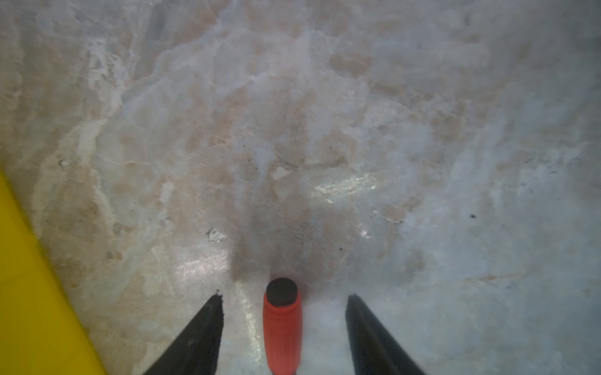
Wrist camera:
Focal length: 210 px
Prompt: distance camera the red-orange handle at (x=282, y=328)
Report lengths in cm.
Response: About 9.5 centimeters

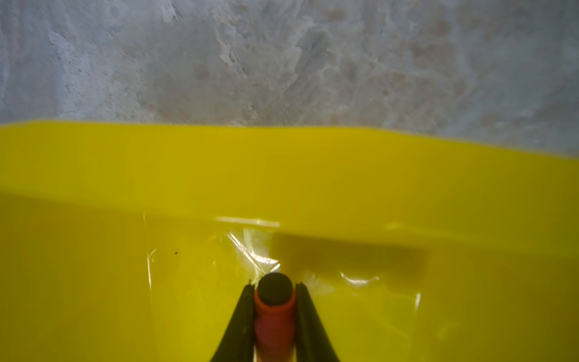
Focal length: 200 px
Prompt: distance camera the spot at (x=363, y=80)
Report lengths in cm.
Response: About 9.3 centimeters

